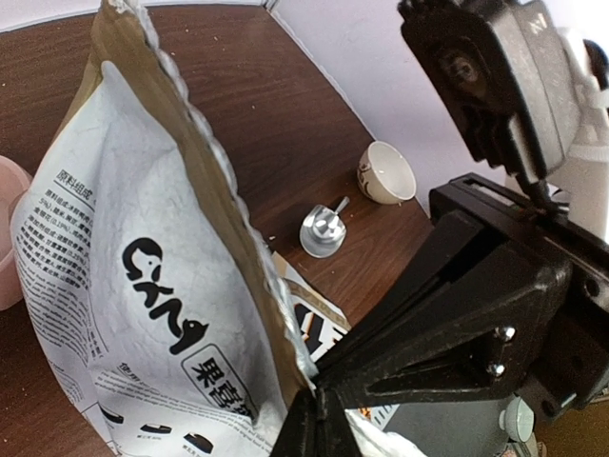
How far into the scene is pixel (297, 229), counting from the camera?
It's 45.5 cm away.
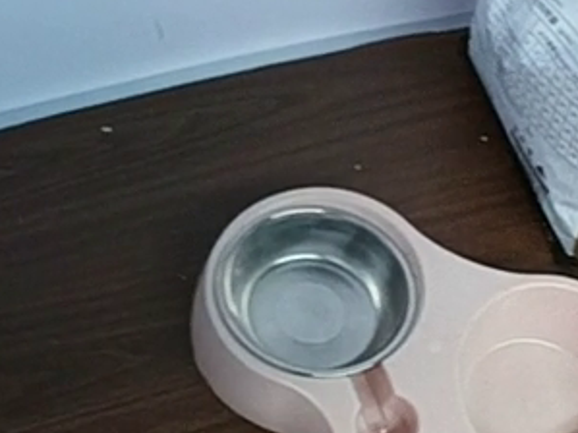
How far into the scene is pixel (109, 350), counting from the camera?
It's 40.7 cm away.
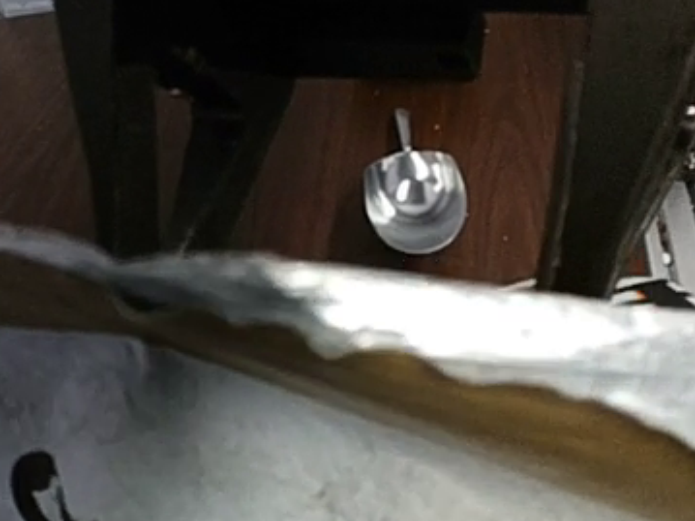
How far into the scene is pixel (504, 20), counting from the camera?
It's 57.4 cm away.
